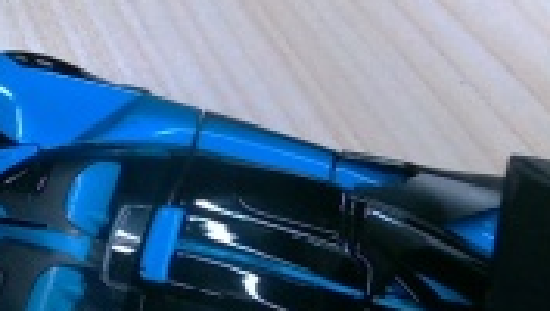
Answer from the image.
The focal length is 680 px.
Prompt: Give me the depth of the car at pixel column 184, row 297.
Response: 90 millimeters

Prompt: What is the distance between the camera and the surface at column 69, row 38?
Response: 151 millimeters

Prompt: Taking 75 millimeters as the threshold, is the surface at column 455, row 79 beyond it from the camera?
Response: Yes

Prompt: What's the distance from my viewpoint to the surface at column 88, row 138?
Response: 111 millimeters

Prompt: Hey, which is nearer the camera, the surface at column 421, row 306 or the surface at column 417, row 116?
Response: The surface at column 421, row 306

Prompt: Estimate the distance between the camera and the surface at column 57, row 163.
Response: 108 millimeters

